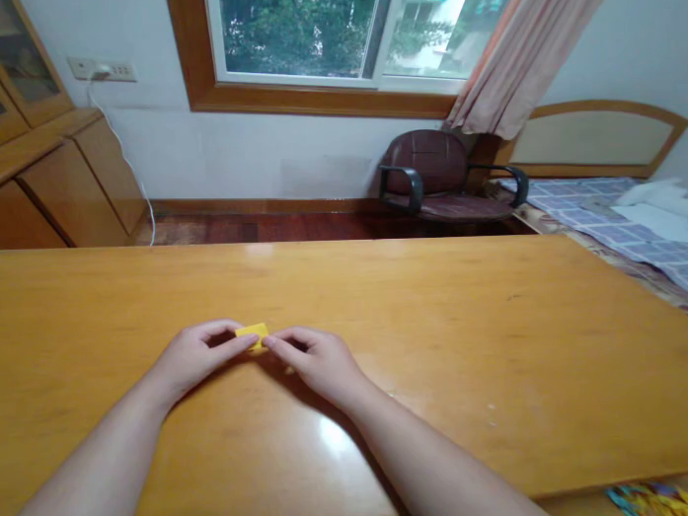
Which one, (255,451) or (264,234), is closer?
(255,451)

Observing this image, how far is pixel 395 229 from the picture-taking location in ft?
6.51

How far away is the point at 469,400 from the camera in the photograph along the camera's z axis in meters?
0.38

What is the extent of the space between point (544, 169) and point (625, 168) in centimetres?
45.4

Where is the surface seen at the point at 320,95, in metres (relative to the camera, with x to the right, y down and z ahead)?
(-0.114, -0.996, 1.431)

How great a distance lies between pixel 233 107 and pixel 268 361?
1.55 meters

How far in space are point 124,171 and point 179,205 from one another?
14.13 inches

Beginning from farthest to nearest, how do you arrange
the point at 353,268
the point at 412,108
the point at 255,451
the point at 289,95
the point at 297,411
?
1. the point at 412,108
2. the point at 289,95
3. the point at 353,268
4. the point at 297,411
5. the point at 255,451

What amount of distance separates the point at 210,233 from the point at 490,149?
5.382 feet

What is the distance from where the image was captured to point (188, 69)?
1.22m

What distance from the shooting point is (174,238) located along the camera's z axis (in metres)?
1.63

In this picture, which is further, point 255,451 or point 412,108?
point 412,108

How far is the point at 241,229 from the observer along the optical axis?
5.730ft

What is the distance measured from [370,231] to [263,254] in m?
1.37

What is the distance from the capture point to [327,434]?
0.32 meters

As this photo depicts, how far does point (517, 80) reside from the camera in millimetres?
1455

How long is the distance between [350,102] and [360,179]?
54.9 cm

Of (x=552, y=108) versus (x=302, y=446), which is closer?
(x=302, y=446)

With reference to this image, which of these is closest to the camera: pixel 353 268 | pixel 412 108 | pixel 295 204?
pixel 353 268

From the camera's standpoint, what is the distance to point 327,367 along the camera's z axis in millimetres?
320

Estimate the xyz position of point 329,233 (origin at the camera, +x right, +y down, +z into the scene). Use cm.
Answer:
(-9.2, -19.2, 183.1)

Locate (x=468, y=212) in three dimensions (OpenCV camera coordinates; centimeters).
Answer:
(52.6, -26.3, 142.1)

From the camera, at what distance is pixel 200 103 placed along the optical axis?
52.38 inches
